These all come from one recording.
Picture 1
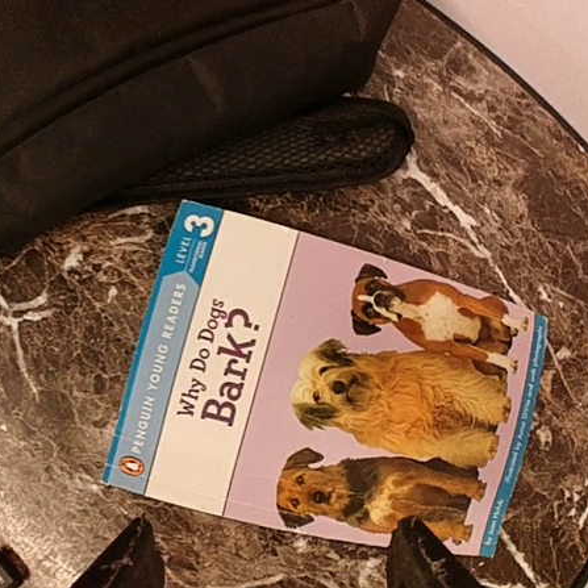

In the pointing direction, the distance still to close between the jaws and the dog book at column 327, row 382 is one hundred twenty-six millimetres.
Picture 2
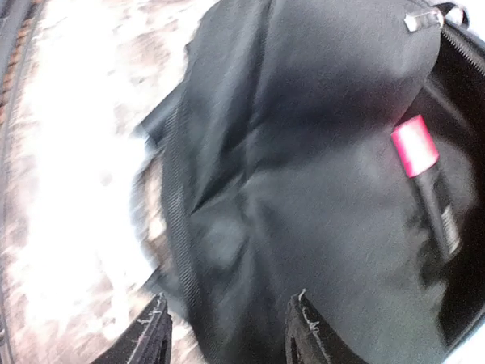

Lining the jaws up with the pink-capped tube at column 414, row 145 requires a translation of one hundred sixteen millimetres right and thirty-eight millimetres up.
